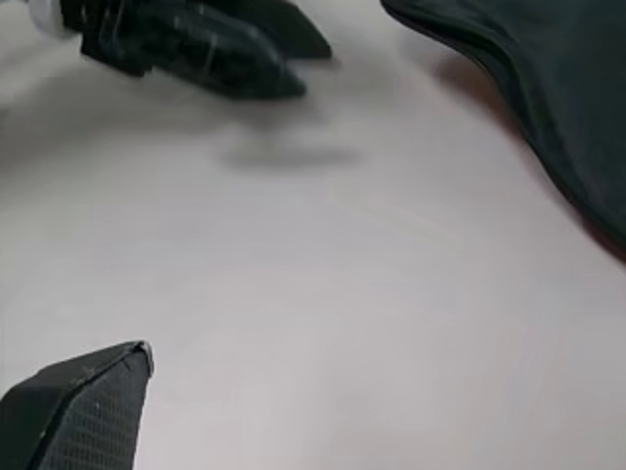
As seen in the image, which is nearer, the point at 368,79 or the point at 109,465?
the point at 109,465

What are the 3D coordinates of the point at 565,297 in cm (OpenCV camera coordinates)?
(8.7, 2.1, 26.4)

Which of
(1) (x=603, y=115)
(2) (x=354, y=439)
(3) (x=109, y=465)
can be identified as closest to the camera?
(3) (x=109, y=465)

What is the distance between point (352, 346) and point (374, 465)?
46 mm

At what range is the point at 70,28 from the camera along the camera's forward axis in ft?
1.082

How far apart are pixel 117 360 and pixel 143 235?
0.218 metres

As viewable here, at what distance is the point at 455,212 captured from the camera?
0.303 metres

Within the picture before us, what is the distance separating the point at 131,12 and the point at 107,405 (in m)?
0.256

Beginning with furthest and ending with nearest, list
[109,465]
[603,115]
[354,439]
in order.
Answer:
[603,115] → [354,439] → [109,465]

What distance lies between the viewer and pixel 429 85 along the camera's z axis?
14.80 inches

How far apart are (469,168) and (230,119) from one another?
113 millimetres

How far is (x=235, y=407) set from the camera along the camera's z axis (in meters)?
0.234

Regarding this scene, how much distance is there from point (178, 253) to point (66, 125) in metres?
0.115

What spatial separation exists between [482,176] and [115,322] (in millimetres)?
157

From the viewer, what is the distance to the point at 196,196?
324mm

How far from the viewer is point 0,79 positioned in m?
0.405

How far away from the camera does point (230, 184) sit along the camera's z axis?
328mm

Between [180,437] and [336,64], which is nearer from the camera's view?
[180,437]

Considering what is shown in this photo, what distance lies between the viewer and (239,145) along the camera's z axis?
0.348 meters

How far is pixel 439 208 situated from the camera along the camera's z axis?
306mm

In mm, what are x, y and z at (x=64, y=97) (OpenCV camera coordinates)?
(-122, -67, 388)

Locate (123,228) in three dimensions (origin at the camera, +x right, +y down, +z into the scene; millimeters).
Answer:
(-75, -2, 311)

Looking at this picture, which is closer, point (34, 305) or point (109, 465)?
point (109, 465)
